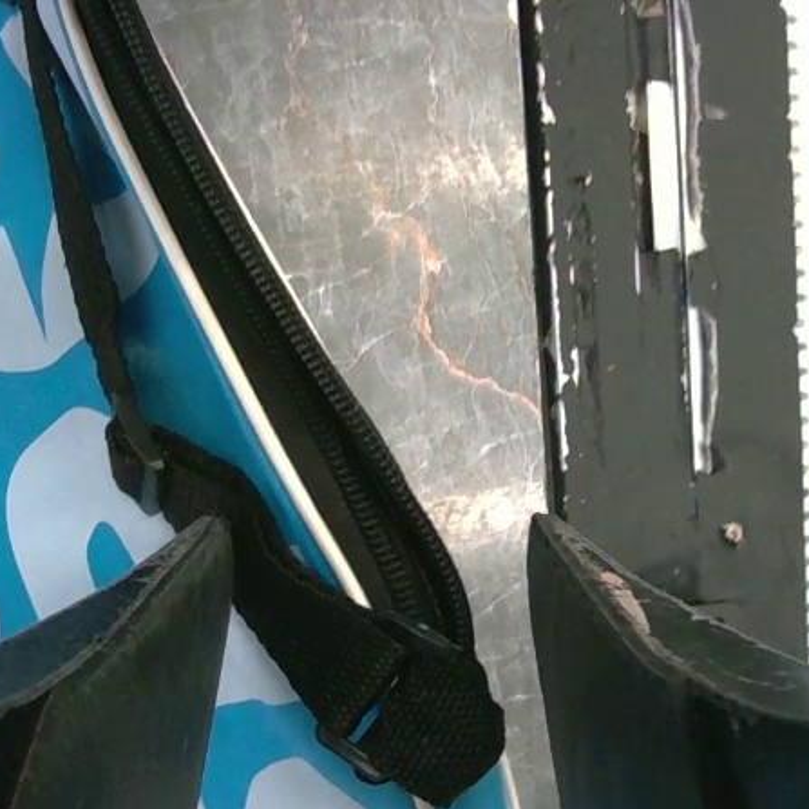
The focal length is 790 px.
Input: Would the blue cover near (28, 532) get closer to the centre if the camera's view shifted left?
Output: Yes
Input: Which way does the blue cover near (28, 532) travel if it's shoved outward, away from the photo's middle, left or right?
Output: Left
